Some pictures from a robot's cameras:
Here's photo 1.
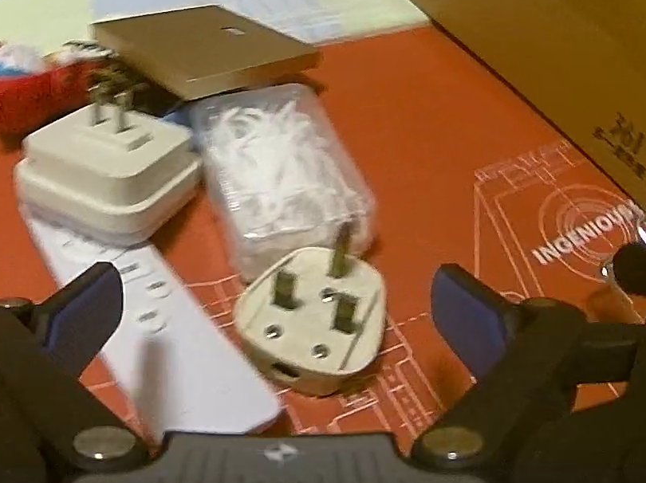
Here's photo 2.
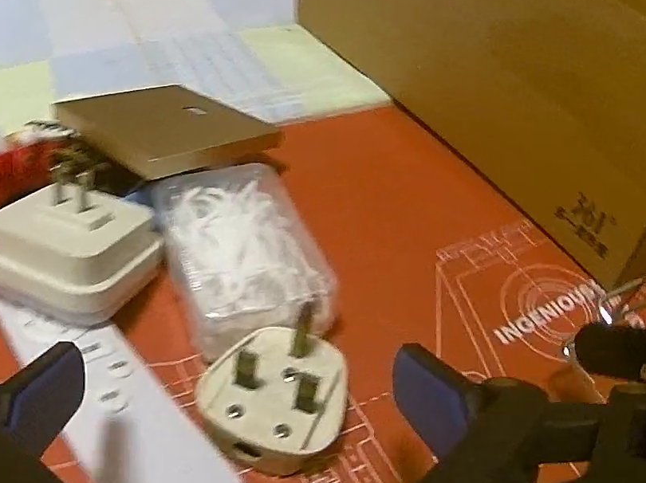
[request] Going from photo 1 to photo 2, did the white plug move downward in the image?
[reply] yes
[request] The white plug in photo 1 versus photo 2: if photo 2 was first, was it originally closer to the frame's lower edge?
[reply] yes
